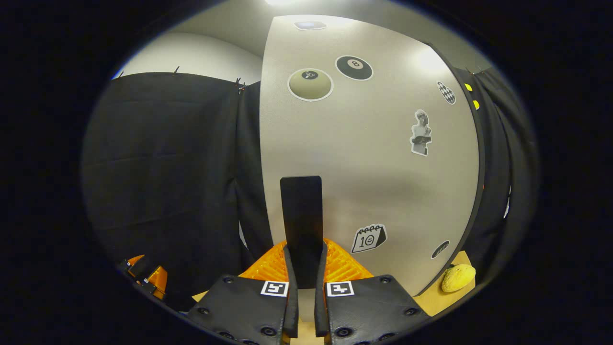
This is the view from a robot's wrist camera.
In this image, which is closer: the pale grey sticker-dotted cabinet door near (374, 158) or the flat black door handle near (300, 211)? the flat black door handle
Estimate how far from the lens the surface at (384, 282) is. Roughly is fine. approximately 2 inches
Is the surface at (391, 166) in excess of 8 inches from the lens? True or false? false
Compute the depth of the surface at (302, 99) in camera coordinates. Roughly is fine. approximately 6 inches
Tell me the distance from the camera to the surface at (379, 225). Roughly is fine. approximately 6 inches
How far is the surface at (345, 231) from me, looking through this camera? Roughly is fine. approximately 6 inches
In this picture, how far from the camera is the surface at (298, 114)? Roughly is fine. approximately 6 inches
